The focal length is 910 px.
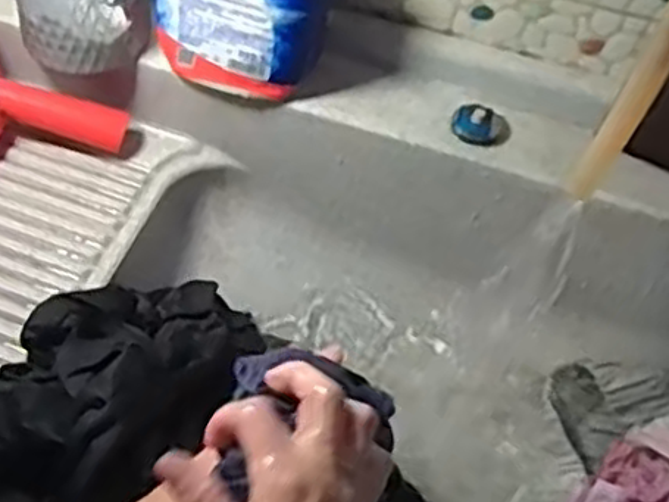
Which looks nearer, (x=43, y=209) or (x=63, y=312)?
(x=63, y=312)

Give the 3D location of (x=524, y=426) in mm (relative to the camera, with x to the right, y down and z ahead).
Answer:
(160, 151, 817)

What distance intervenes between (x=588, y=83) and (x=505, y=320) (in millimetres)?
189

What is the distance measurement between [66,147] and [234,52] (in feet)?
0.616

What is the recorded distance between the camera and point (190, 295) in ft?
2.163

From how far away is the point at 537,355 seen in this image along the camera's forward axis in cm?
80.5

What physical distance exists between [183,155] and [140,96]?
0.062m

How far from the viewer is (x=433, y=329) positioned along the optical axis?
32.27 inches

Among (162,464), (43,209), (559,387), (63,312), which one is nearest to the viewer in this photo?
(162,464)

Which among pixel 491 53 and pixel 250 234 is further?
pixel 250 234

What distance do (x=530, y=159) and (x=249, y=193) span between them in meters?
0.236

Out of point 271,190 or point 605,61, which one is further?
point 271,190

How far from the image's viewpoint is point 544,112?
72.8 cm

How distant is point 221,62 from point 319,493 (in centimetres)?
36.7

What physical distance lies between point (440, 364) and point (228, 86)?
293 mm

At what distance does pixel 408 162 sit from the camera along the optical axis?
731 millimetres

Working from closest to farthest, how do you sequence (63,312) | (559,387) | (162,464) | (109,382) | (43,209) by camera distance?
(162,464) → (109,382) → (63,312) → (43,209) → (559,387)

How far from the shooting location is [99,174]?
736mm

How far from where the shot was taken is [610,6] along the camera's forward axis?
2.244ft

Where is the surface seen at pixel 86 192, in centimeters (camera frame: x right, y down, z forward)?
(-20.2, -4.9, 72.0)

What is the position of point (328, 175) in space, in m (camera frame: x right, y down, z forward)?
(-0.007, -0.062, 0.763)

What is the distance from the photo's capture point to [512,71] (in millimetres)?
729

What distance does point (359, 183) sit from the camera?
75.7cm
